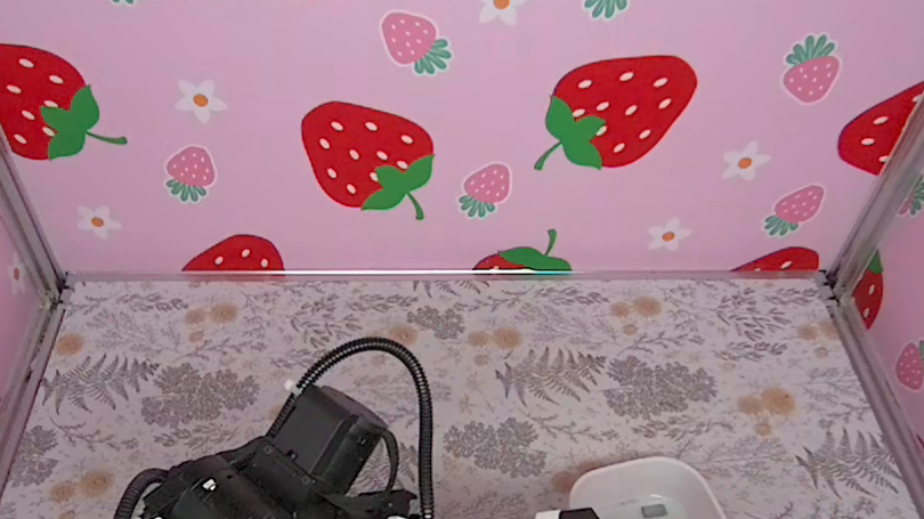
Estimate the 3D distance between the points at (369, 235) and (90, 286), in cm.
42.0
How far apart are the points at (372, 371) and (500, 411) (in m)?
0.18
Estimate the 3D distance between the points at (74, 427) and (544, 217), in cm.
70.6
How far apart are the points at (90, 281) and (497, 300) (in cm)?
60.3
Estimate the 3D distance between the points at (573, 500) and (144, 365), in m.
0.60
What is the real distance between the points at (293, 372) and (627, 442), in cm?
45.0
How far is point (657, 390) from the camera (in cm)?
111.3
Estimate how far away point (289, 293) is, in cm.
122.5
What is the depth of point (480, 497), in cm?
100.5
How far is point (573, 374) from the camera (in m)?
1.13
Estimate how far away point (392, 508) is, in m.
0.65
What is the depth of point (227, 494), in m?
0.52
